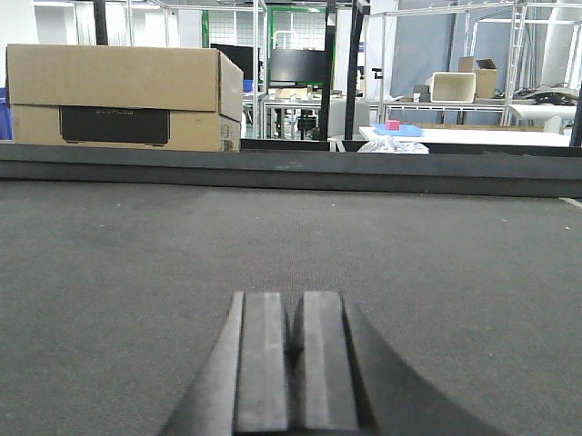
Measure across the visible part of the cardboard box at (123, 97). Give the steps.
Actual size ≈ 20.8 cm
Edge pixels: (122, 146), (125, 47)
Size in pixels = √((125 - 122)² + (146 - 47)²) = 99 px
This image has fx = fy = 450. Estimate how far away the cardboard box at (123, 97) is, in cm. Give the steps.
Depth = focal length · actual size / size in pixels = 450 · 20.8 / 99 = 94.5 cm
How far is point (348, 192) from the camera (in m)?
0.945
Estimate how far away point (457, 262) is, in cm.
60.2
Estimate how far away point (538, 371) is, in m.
0.381
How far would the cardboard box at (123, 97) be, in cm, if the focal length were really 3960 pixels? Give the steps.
Depth = focal length · actual size / size in pixels = 3960 · 20.8 / 99 = 832.0 cm
